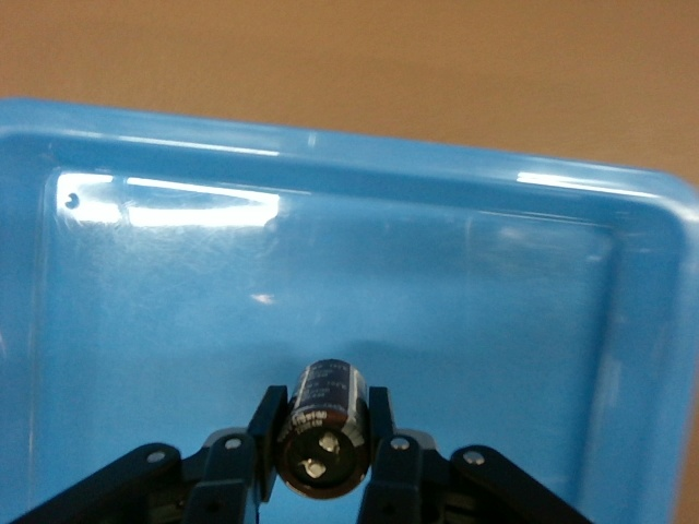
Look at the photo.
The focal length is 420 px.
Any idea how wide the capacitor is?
Just about 1.1 inches.
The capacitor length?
It measures roughly 1.9 inches.
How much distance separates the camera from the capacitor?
It's roughly 5.0 inches from the lens.
